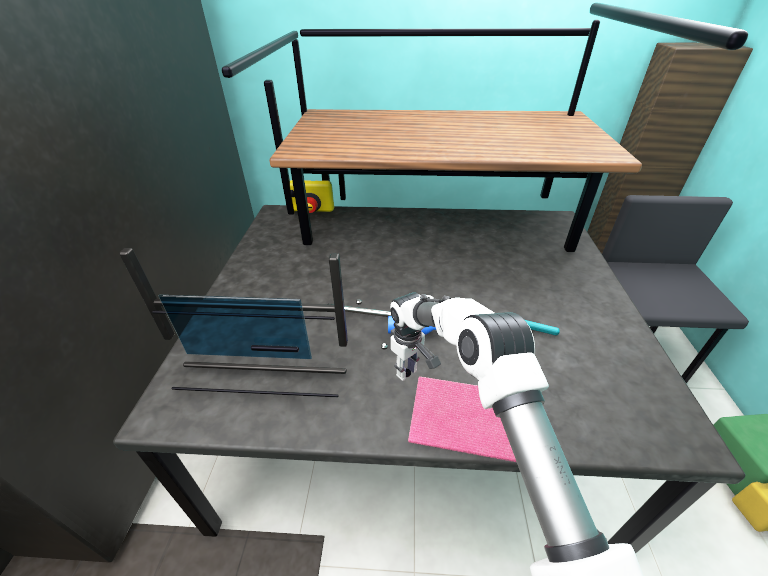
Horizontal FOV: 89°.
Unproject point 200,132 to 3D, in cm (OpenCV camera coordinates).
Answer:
(-90.8, -76.9, 193.5)

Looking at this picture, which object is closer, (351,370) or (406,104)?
(351,370)

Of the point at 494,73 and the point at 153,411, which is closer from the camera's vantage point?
the point at 153,411

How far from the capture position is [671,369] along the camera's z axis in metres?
1.228

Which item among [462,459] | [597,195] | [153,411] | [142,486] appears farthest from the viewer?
[597,195]

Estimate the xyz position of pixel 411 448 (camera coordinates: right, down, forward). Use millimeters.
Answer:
(73, 424, 1034)

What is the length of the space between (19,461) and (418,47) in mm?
2447

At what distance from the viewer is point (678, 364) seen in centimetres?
217.8

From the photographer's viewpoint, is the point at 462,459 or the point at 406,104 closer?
the point at 462,459

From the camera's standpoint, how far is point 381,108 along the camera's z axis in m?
2.407

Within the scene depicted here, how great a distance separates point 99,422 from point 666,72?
2.987 metres

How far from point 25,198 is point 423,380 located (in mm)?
1217

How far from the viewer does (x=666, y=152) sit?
7.471 ft

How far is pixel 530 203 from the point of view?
2.744 metres

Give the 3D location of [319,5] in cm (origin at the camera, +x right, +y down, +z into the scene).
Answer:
(-34.6, -151.5, 209.8)

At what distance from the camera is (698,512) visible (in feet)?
5.213

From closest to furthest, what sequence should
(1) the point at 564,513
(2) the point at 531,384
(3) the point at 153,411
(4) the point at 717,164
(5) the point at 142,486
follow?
(1) the point at 564,513
(2) the point at 531,384
(3) the point at 153,411
(5) the point at 142,486
(4) the point at 717,164

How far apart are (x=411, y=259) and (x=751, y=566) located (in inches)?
67.37

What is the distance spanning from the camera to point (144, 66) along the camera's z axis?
4.968 feet

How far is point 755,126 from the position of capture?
6.277 ft

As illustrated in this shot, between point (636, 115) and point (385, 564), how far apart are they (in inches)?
104.01

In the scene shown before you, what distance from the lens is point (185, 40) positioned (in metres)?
1.782

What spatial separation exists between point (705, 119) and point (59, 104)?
293.0cm
